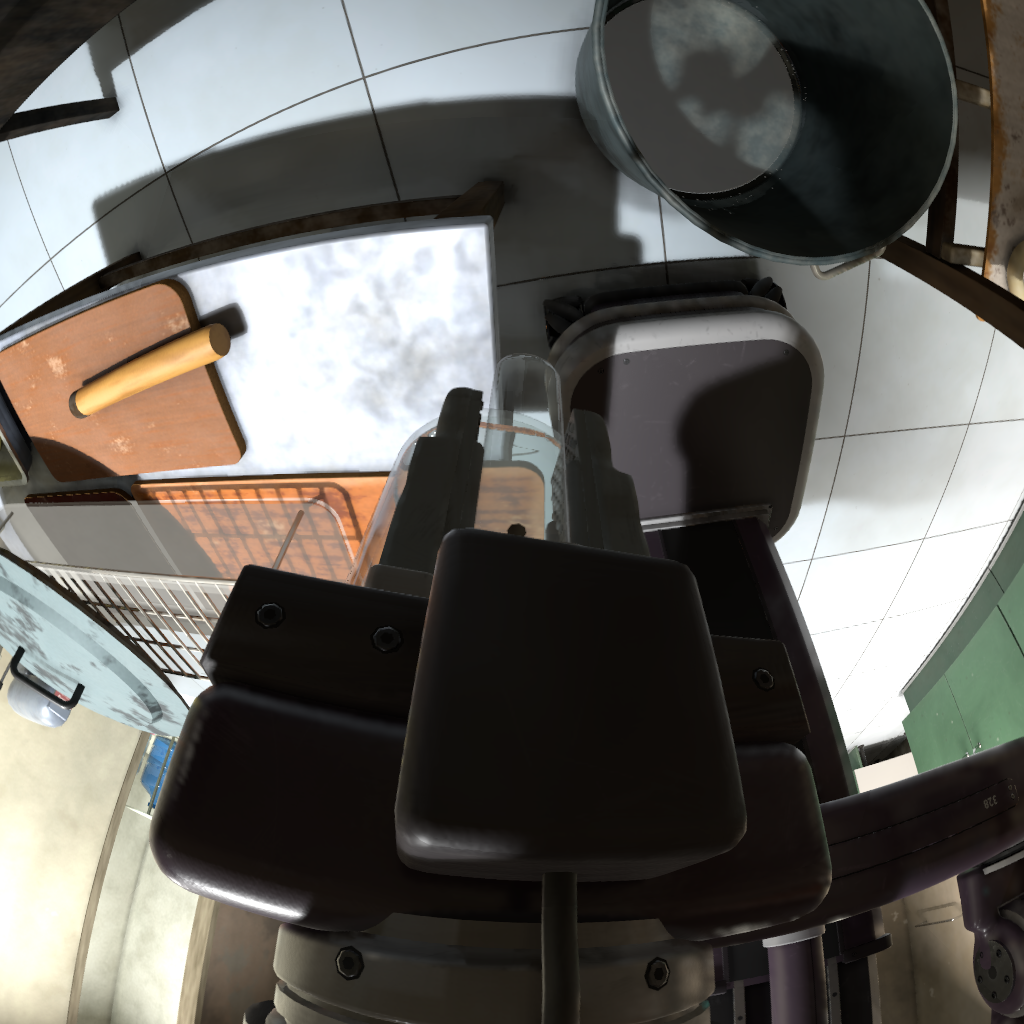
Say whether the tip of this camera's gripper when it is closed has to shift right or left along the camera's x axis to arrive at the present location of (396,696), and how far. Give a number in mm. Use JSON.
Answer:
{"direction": "left", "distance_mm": 17}

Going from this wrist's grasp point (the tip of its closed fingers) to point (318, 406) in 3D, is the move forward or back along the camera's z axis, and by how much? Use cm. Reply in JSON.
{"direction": "forward", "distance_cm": 18.7}

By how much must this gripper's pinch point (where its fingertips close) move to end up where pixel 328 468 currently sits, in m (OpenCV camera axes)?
(-0.148, -0.011, 0.225)

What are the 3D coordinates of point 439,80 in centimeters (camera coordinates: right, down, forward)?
(-10.6, -63.1, 54.1)

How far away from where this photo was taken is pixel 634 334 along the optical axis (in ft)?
1.90

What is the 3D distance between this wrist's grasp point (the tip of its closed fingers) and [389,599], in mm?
94

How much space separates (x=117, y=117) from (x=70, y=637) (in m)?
0.90

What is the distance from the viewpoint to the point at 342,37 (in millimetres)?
480

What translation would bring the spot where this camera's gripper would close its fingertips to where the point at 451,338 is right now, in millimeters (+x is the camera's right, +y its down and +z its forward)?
(-41, -87, 150)

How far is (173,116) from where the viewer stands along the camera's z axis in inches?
20.76

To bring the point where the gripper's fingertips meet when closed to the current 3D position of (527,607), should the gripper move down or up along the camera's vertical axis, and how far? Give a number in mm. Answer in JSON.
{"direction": "down", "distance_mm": 33}

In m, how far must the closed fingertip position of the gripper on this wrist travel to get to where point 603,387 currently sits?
0.50

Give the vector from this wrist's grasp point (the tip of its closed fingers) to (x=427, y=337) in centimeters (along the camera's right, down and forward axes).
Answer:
(-5.7, -8.8, 15.0)

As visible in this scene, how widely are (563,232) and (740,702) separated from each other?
2.596 ft

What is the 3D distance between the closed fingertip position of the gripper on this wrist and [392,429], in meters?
0.22

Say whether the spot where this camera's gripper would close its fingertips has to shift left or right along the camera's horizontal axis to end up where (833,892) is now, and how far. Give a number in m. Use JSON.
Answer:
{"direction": "right", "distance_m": 0.180}

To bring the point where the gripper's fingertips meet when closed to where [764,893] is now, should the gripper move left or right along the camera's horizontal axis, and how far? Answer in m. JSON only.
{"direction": "right", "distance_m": 0.031}

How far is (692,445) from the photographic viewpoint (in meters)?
0.68

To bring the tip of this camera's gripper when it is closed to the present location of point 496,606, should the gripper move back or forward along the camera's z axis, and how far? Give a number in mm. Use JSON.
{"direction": "back", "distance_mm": 107}

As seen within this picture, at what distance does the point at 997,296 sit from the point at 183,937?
15.906 ft
